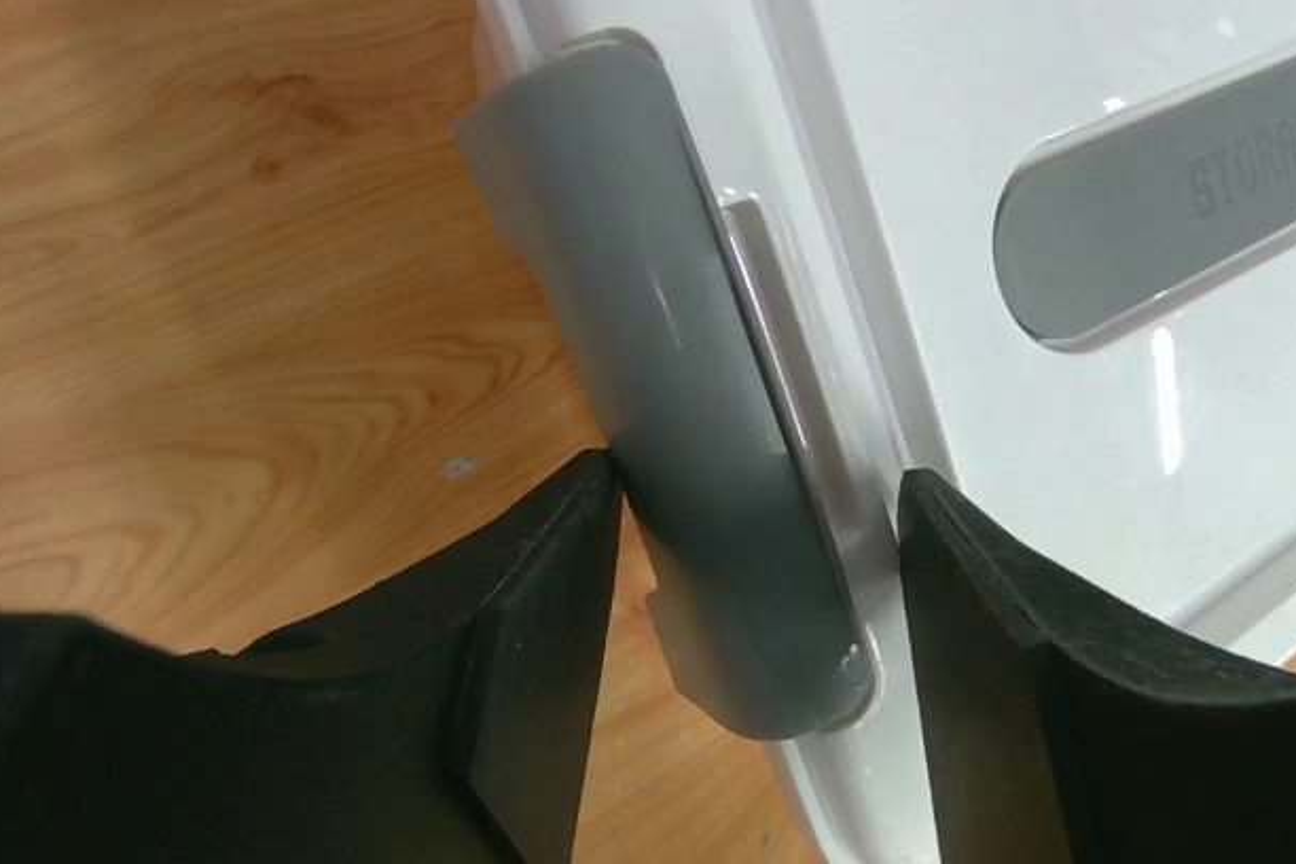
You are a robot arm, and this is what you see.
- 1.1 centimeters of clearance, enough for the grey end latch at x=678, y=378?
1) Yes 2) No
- 2)
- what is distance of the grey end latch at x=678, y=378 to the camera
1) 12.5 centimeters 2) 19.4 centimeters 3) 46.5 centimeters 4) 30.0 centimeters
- 1)
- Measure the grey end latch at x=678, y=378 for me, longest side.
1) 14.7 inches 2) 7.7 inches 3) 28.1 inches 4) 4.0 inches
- 4)
